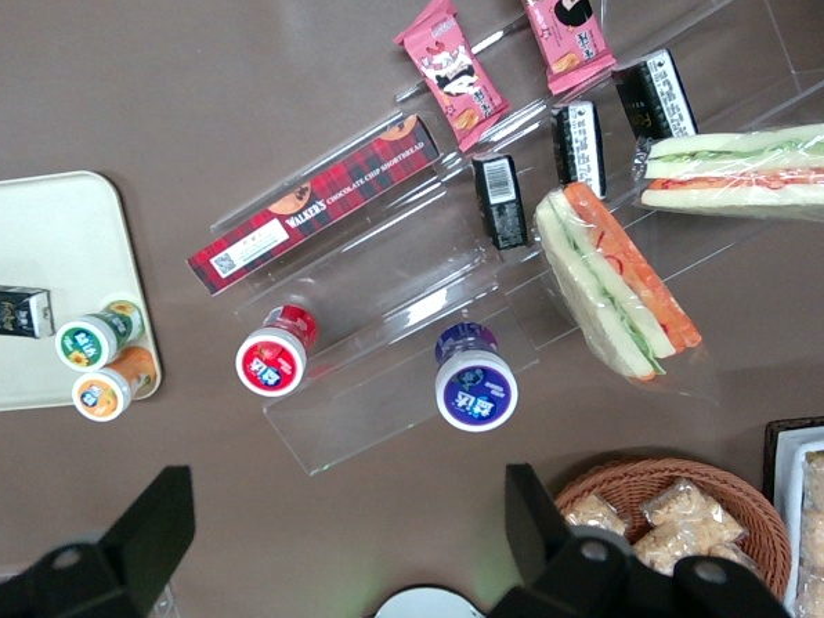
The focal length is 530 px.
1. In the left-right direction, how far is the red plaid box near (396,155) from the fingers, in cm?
1.5 cm right.
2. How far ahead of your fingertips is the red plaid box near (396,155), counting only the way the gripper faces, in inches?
12.0 in.
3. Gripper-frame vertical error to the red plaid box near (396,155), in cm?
12.4 cm up.
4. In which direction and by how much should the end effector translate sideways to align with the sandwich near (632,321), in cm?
16.5 cm right.
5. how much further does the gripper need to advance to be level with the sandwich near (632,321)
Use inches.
7.3 in.
